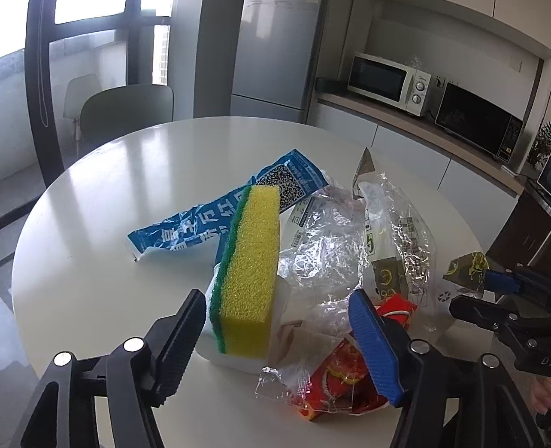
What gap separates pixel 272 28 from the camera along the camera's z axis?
1142 millimetres

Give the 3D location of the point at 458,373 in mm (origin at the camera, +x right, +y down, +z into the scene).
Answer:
(61, 49, 62)

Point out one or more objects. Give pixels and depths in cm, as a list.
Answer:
- table (101,246): 25.5 cm
- white tub (240,364): 17.0 cm
- yellow sponge (249,271): 11.5 cm
- red snack bag (341,370): 13.1 cm

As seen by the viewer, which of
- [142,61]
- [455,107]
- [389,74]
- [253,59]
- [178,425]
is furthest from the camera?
[142,61]

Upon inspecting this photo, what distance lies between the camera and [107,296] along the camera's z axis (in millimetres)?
208

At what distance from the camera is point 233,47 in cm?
142.3

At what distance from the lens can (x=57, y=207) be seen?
0.962ft

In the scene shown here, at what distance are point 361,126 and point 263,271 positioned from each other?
1.291m

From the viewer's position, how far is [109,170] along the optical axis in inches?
15.36

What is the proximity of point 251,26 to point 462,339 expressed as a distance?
161.7 centimetres

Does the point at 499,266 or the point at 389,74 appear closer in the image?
the point at 389,74

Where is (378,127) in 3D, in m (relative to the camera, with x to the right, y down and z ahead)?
(0.501, -0.472, 1.158)

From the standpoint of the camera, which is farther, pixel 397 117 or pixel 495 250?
pixel 495 250

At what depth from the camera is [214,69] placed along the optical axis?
144.8 centimetres

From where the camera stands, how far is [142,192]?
1.151 feet

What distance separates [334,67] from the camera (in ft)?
4.243

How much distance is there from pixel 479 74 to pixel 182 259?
1807 millimetres

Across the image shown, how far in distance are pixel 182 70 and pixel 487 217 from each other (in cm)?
195.7
